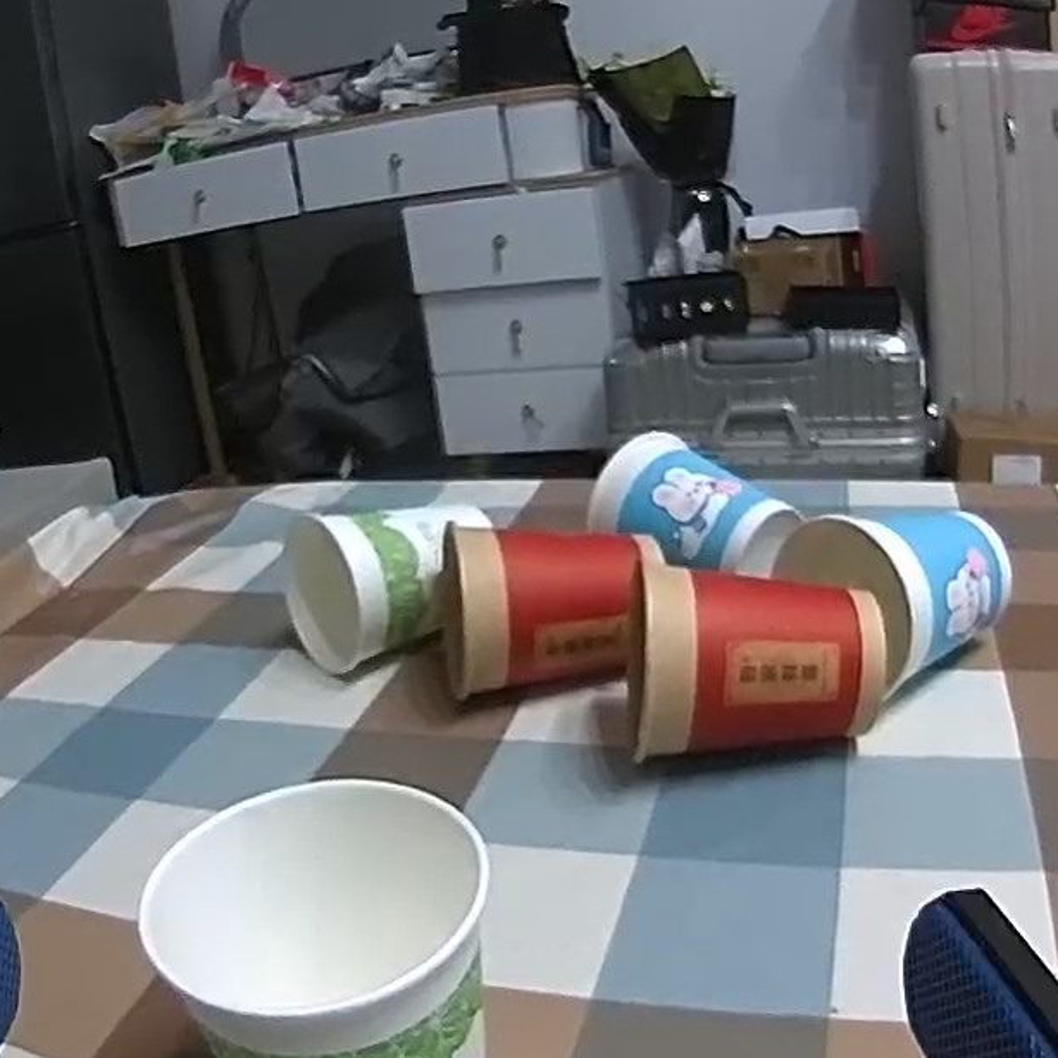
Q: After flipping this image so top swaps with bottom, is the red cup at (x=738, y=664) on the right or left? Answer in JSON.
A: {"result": "right"}
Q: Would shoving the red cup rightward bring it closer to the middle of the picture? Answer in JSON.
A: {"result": "no"}
